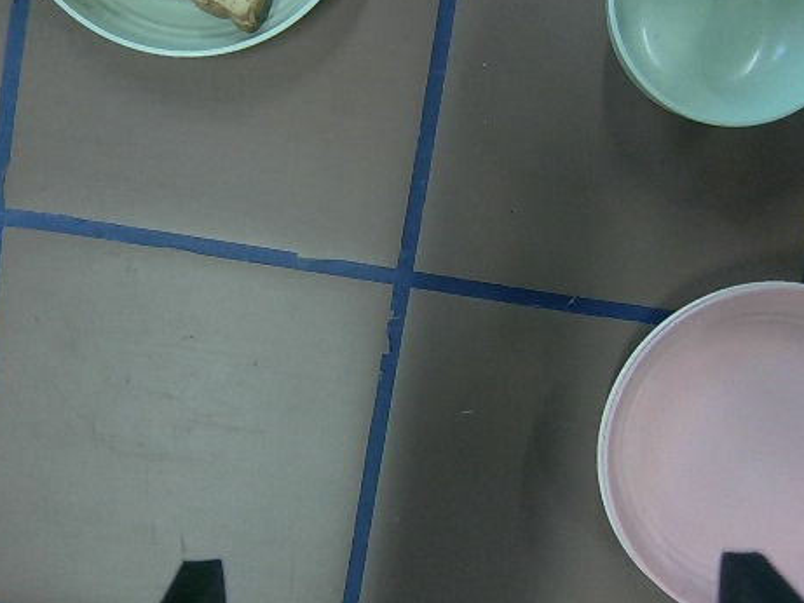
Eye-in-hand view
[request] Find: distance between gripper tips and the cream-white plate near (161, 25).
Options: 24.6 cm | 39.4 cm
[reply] 39.4 cm
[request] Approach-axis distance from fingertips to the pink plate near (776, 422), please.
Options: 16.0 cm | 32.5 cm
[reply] 32.5 cm
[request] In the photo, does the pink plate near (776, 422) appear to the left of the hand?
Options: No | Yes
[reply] No
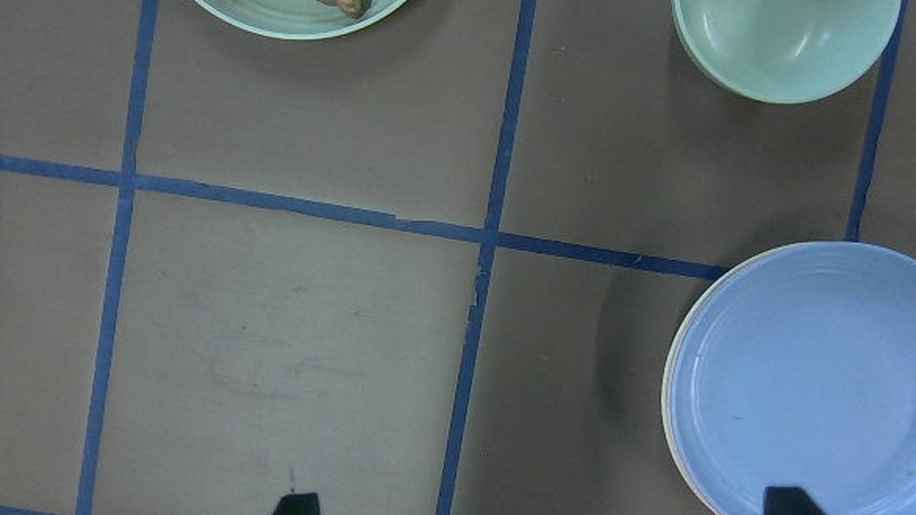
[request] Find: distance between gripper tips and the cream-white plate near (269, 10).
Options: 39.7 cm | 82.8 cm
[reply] 39.7 cm
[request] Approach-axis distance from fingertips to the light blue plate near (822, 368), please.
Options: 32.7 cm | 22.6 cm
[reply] 32.7 cm
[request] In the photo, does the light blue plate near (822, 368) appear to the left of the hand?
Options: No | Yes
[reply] No
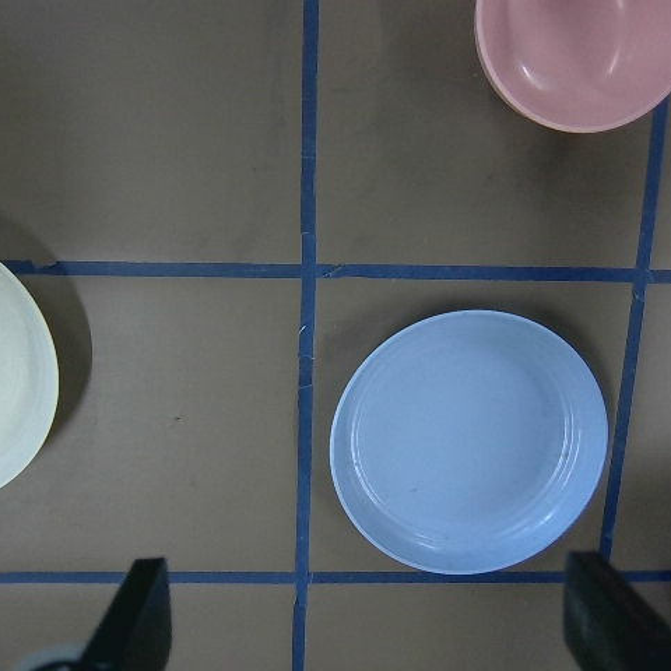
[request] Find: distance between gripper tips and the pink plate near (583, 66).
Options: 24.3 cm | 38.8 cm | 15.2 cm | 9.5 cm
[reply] 38.8 cm
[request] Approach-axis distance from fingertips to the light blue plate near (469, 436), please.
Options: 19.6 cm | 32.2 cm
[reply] 32.2 cm
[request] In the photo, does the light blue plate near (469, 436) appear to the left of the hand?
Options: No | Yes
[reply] No
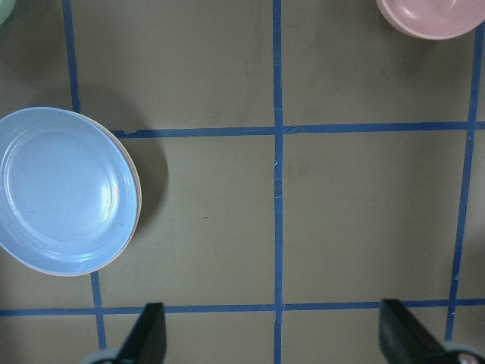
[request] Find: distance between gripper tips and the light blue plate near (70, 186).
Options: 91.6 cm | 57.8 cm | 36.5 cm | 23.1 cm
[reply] 36.5 cm
